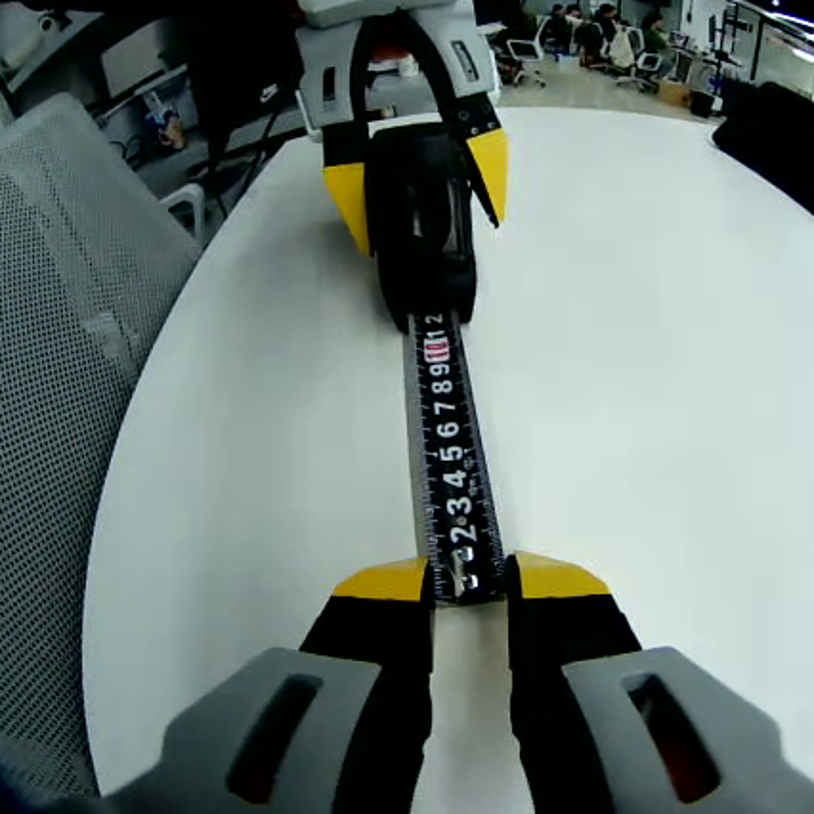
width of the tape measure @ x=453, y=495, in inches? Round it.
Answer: 1 inch.
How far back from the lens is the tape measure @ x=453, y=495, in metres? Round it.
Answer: 0.13 metres.
